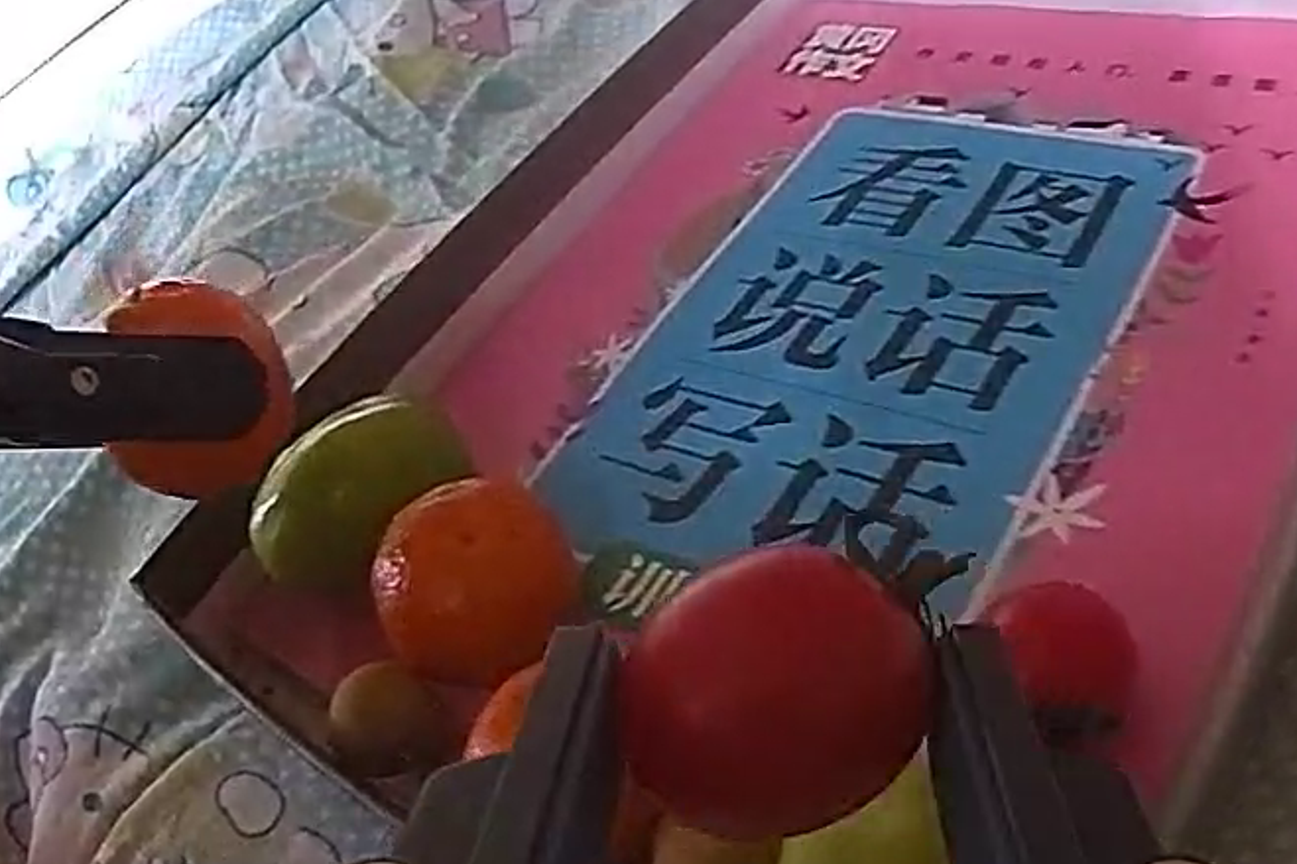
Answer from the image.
A box must be placed so both the red tomato @ 772,687 and the pink book are to its left in the image. Which one should it sit just beside, the red tomato @ 772,687 or the pink book?
=> the pink book
Suppose a sound pulse were emitted from the camera. Which would it hit later, the red tomato @ 772,687 or the pink book?
=> the pink book
To bring the camera into contact with one of the red tomato @ 772,687 or the pink book, which needs more travel?
=> the pink book
Suppose a detector swapped the horizontal pixel positions of the pink book and the red tomato @ 772,687, with x growing rightward. Would the x-value it gives the red tomato @ 772,687 be too large or too small?
=> too large
